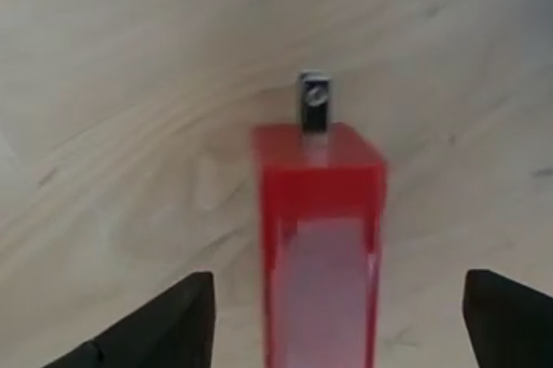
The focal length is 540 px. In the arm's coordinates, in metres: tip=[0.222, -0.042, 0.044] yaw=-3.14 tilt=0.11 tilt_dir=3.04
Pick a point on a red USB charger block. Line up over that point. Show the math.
Red USB charger block: pixel (322, 167)
Where the gripper would land: (334, 280)
Gap right in the image ≈ -0.003 m
Gap up in the image ≈ 0.025 m
Image right, in the arm's axes = (cos(yaw), sin(yaw)) = (cos(-3.14), sin(-3.14)) = (-1.000, -0.002)
Image up, in the arm's axes = (-sin(yaw), cos(yaw)) = (0.002, -1.000)
Move = gap right * image right + gap up * image up = -0.003 * (-1.000, -0.002) + 0.025 * (0.002, -1.000) = (0.003, -0.025) m
Target = tip + move = (0.222, -0.042) + (0.003, -0.025) = (0.225, -0.067) m
Distance to move = sqrt(0.003^2 + (-0.025)^2) = 0.025 m
Already lined up (within 0.02 m)? 0.025 >= 0.02, so no
